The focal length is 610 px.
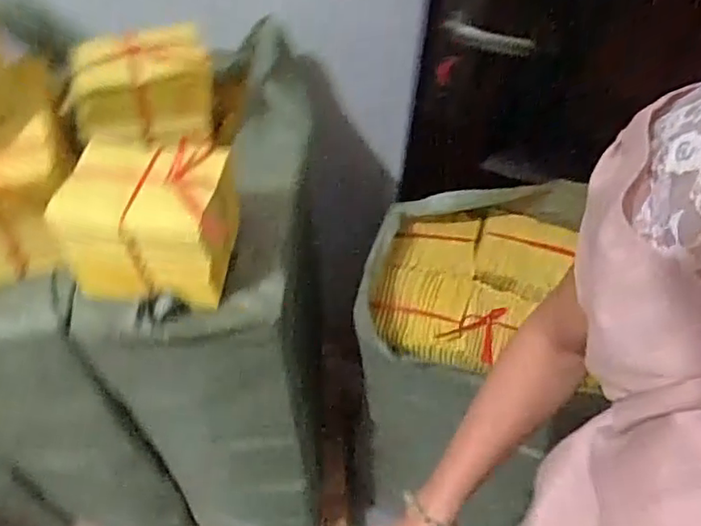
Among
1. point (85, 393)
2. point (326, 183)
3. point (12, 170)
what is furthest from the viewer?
point (326, 183)

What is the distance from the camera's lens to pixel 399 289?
82.4cm

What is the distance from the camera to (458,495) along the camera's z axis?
53.1 cm

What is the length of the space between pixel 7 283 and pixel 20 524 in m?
0.73

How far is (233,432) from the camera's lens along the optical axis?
854mm

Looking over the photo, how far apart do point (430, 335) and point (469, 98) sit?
1.167 ft

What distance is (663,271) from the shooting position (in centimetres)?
26.2

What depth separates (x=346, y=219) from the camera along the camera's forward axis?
112.4 centimetres

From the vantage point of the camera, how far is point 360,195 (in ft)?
3.74

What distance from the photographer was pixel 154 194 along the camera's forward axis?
1.872 ft

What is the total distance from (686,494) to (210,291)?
1.580ft

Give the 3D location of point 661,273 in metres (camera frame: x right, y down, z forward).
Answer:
(0.123, 0.005, 0.262)

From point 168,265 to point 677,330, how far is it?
470 mm

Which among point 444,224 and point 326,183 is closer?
point 444,224

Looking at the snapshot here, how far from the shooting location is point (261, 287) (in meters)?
0.68

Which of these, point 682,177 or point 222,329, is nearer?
point 682,177

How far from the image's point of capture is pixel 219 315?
0.64 m

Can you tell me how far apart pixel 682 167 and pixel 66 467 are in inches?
35.03

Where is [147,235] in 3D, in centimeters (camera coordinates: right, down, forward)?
(-19.6, -2.6, 56.8)

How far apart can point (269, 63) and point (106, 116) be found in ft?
0.79

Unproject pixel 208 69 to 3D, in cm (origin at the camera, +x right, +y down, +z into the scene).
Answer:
(-18.0, -24.3, 75.9)

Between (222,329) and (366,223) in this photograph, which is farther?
(366,223)

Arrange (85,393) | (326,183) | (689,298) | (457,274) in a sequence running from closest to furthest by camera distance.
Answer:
(689,298)
(85,393)
(457,274)
(326,183)
